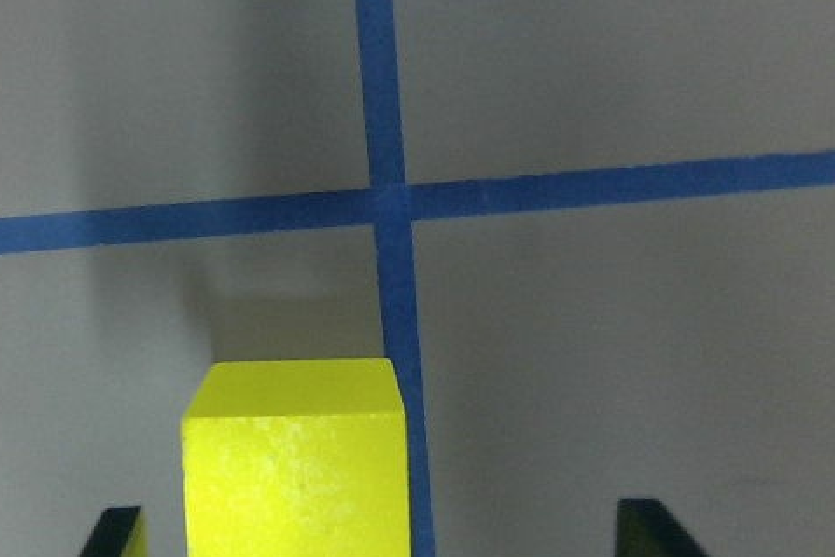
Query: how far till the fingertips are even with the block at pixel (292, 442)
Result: 1.8 cm from the fingertips.
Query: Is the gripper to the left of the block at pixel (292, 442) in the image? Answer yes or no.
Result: No
